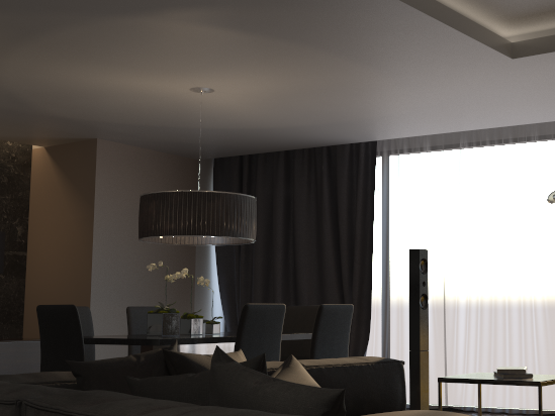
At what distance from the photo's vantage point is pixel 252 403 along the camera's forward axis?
2.26 m

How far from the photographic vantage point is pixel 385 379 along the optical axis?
179 inches

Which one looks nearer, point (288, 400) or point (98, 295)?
point (288, 400)

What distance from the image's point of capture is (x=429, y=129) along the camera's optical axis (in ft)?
25.3

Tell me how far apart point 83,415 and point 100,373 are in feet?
3.99

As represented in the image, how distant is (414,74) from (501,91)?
2.60ft

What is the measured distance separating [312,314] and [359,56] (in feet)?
7.83

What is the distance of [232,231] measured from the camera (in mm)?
6128

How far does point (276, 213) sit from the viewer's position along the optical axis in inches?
357

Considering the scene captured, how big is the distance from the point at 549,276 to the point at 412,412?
3933 millimetres

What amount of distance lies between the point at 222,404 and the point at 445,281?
19.9ft

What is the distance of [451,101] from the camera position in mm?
6643

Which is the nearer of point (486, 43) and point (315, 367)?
point (315, 367)

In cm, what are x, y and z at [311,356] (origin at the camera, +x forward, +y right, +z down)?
(586, 23, 97)

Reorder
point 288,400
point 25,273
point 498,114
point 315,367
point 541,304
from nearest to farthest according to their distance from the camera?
point 288,400 → point 315,367 → point 498,114 → point 541,304 → point 25,273

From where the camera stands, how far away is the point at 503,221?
795cm

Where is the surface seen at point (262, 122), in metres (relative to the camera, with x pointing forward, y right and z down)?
(7.61, -0.12, -0.72)

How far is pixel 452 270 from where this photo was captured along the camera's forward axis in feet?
26.8

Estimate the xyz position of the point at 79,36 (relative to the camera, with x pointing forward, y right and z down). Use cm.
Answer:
(539, -112, -99)

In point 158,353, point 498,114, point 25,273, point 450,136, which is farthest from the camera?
point 25,273

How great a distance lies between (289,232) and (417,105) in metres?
2.71

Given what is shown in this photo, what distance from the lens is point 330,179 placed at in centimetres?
885

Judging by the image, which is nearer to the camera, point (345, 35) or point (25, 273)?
point (345, 35)
